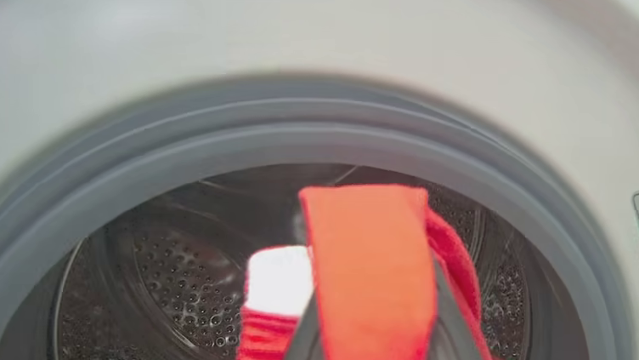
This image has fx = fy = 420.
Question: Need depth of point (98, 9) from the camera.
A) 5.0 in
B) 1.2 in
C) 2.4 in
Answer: A

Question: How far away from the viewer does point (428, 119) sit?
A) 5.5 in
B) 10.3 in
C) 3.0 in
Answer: A

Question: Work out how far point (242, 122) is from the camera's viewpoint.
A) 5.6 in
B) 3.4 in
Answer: A

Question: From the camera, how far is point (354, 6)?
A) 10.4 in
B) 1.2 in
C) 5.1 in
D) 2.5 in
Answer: C

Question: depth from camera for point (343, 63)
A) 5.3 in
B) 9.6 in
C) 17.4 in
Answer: A

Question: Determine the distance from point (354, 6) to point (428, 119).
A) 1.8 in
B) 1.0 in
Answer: A

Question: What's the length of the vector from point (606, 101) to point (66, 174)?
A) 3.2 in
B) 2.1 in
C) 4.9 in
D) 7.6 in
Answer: D

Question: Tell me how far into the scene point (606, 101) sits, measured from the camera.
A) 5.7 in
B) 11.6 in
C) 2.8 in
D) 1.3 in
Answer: A

